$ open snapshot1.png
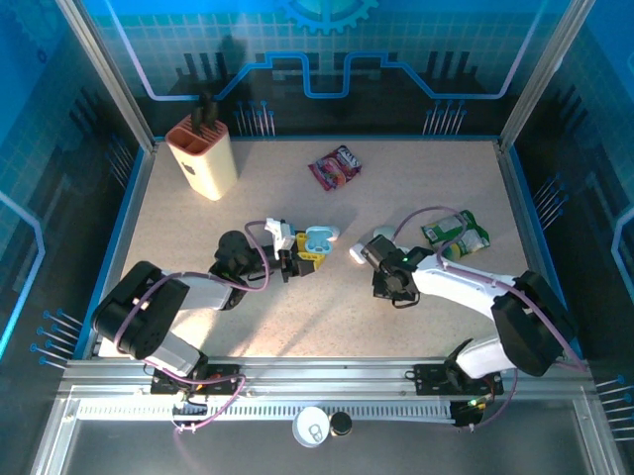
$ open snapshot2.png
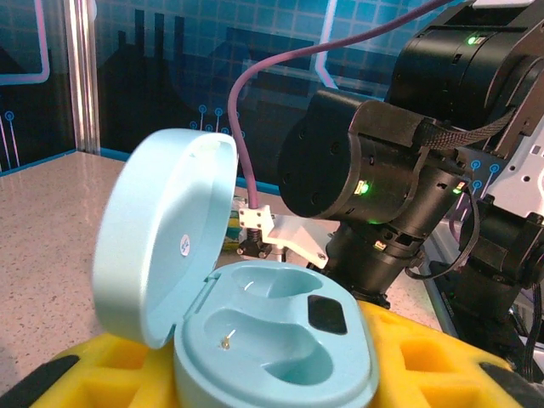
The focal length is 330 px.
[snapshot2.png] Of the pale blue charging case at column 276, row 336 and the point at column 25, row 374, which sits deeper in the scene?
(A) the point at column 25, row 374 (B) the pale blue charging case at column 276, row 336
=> (A) the point at column 25, row 374
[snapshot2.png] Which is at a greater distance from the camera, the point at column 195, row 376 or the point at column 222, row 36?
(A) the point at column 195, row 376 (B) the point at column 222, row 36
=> (B) the point at column 222, row 36
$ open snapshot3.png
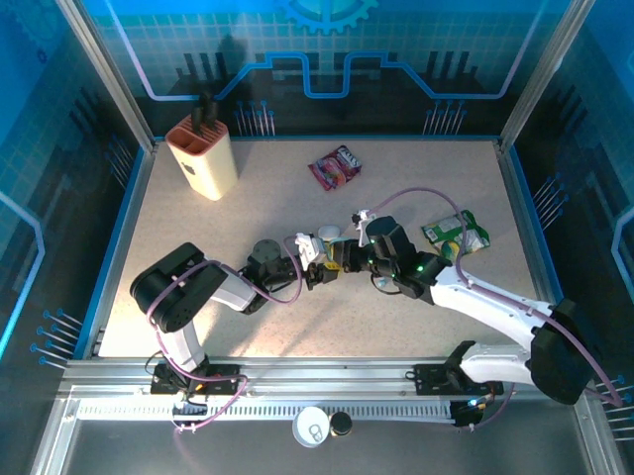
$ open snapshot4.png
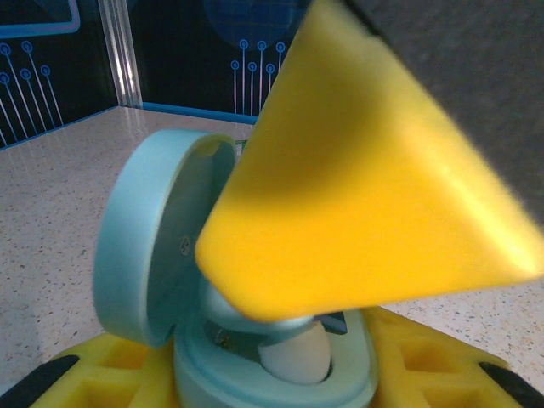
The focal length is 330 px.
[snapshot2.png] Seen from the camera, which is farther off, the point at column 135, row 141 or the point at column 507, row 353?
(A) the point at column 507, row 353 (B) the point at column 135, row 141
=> (B) the point at column 135, row 141
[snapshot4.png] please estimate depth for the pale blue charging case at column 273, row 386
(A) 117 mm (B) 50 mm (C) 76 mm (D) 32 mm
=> (B) 50 mm
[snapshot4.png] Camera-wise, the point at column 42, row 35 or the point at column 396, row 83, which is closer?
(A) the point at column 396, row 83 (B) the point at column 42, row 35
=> (A) the point at column 396, row 83
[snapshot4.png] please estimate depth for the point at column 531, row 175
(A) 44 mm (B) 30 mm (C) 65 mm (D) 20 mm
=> (B) 30 mm
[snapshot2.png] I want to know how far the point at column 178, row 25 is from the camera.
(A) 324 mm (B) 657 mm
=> (B) 657 mm
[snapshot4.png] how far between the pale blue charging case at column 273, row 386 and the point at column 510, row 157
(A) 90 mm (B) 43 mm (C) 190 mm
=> (B) 43 mm
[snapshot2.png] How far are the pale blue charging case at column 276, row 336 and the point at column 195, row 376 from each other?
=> 18 mm
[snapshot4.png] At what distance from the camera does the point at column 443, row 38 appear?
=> 29 mm
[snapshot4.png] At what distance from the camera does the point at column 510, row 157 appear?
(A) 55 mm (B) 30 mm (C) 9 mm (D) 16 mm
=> (B) 30 mm
